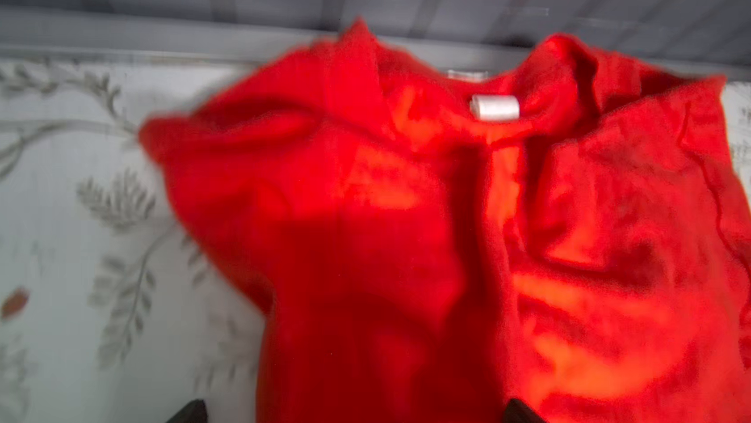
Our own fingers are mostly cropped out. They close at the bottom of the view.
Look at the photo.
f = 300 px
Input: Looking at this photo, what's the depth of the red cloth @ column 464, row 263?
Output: 122 mm
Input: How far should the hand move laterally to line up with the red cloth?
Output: Right by 46 mm
